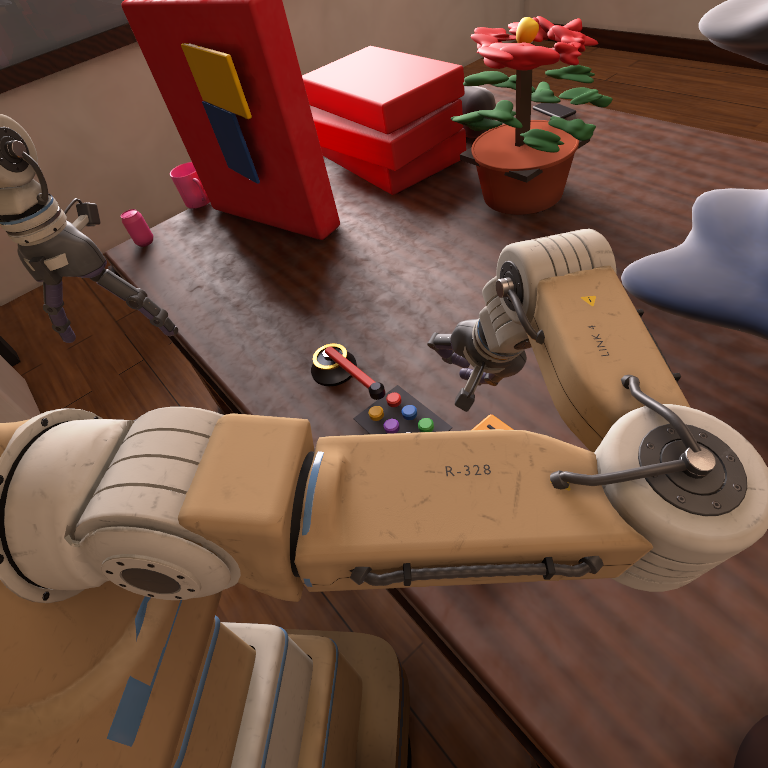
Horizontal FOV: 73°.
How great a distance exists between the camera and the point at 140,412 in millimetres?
2215

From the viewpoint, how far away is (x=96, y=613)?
0.35 meters

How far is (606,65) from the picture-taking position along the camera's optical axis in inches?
148.28

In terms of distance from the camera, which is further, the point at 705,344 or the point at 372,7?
the point at 372,7

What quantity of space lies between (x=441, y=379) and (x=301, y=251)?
628mm

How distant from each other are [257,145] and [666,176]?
1.06 m

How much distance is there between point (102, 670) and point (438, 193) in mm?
1415

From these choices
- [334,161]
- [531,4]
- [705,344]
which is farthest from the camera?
[531,4]

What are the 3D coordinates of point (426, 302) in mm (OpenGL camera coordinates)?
(97, 187, -1196)

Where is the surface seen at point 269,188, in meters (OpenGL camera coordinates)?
(-0.310, 0.529, -1.413)

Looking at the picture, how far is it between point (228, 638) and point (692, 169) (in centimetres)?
151.9

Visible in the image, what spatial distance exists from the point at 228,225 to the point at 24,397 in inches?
53.05

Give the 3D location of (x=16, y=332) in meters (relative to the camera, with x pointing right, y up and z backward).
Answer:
(-1.958, 0.274, -2.780)

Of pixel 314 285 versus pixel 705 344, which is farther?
pixel 314 285

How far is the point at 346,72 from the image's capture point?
1.56 m

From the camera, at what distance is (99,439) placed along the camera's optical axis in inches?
12.08

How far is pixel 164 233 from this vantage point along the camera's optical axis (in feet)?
5.34

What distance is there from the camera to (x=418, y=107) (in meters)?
1.42

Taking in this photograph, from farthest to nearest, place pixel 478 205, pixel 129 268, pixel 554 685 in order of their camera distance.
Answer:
pixel 129 268 → pixel 478 205 → pixel 554 685

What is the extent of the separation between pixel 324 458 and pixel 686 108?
12.486ft

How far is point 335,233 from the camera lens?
4.783ft

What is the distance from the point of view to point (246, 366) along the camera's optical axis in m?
1.16
